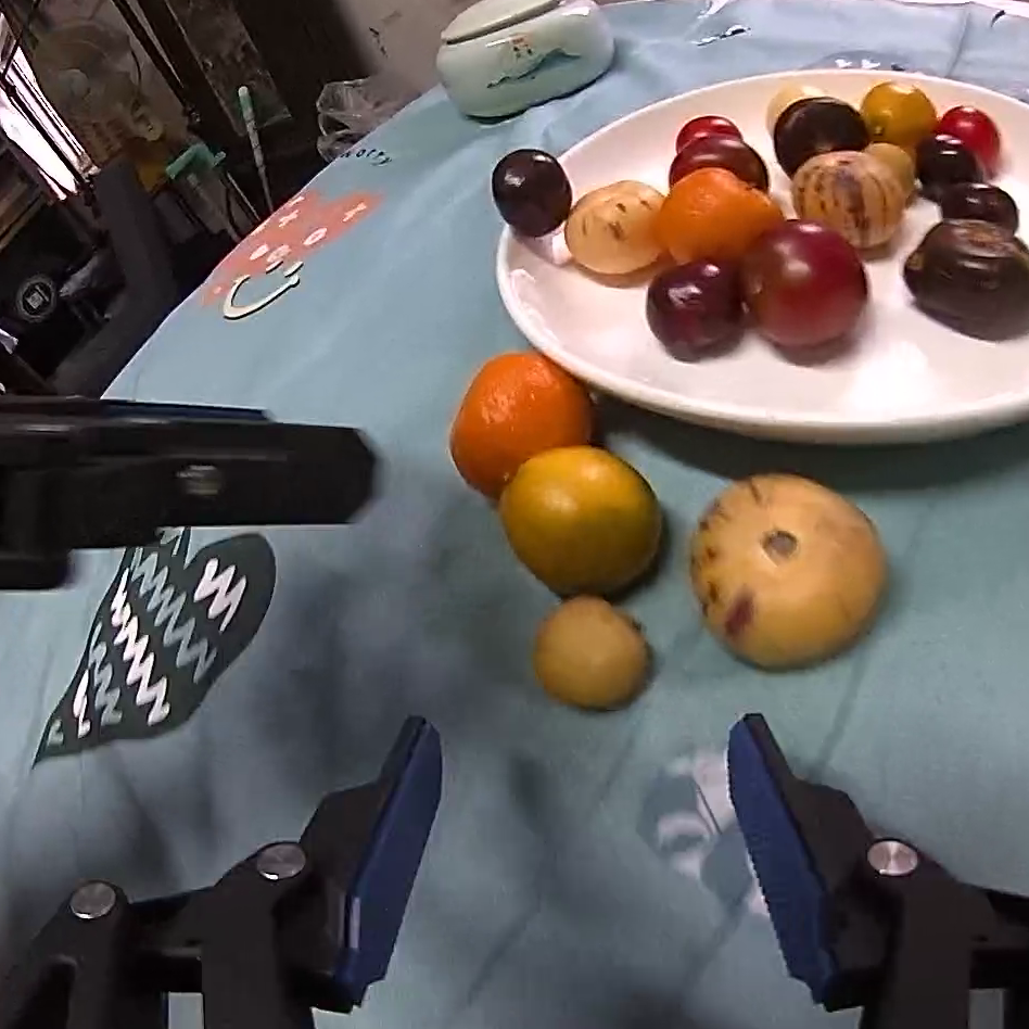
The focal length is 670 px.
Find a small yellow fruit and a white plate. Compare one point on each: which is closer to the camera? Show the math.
Small yellow fruit: pixel (593, 655), depth ≈ 15.2 cm
White plate: pixel (912, 380), depth ≈ 17.6 cm
Comparison: 15.2 < 17.6
Answer: small yellow fruit
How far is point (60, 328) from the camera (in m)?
2.800
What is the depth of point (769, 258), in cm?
17.4
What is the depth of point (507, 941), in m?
0.140
